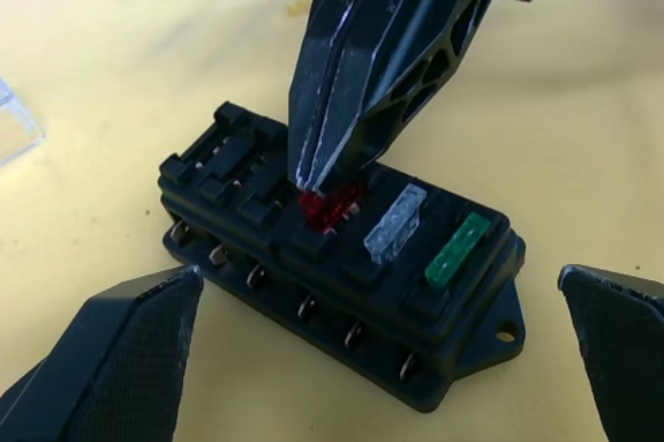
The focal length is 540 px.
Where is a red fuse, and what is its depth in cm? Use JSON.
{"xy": [334, 204], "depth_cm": 12.6}
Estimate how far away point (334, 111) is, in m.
0.108
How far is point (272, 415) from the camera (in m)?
0.133
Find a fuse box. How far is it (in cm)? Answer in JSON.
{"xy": [345, 275], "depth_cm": 12.0}
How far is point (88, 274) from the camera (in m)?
0.168
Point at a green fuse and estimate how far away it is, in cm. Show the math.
Pixel: (455, 251)
Edge pixels: (429, 286), (481, 216)
Size in pixels = √((481 - 429)² + (286 - 216)²) = 87 px
Actual size ≈ 2.0 cm
Distance = focal length × actual size / size in pixels = 540 × 2.0 / 87 = 12.4 cm
